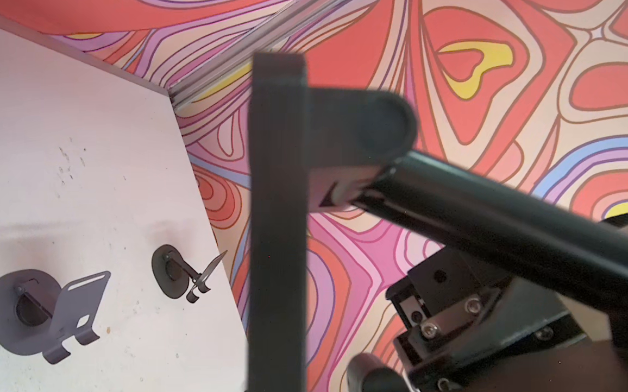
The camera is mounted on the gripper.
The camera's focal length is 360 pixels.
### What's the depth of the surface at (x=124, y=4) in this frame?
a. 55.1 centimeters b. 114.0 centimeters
a

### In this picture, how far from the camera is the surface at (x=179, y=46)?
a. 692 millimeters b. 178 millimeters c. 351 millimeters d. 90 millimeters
a

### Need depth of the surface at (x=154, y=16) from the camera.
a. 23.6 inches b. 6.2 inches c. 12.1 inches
a

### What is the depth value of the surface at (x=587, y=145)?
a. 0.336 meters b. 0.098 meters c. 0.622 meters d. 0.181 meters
c

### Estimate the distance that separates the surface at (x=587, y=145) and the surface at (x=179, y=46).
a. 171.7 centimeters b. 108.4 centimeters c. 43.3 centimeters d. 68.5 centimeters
d

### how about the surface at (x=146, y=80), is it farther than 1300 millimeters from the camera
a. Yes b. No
b

